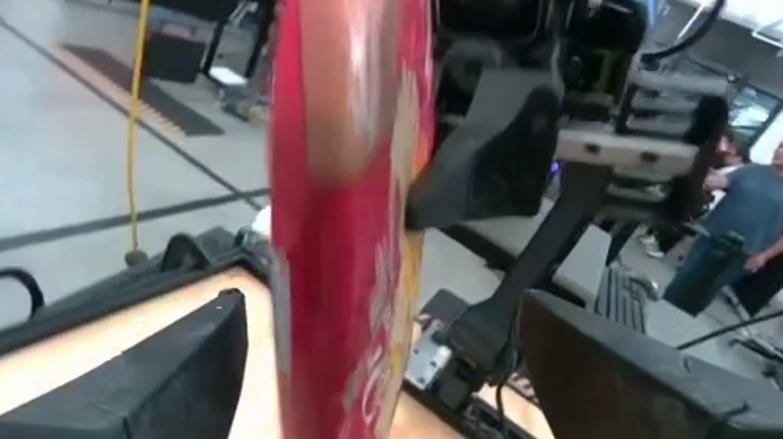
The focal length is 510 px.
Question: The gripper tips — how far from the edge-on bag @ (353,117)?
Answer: 1.9 inches.

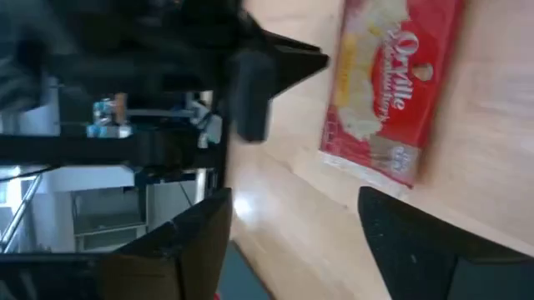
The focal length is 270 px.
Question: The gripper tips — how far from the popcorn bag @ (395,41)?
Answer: 6.5 inches.

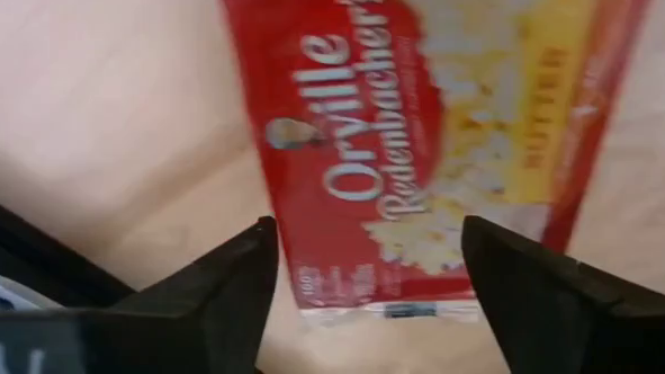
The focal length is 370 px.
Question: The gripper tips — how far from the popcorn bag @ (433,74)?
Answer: 2.0 inches.

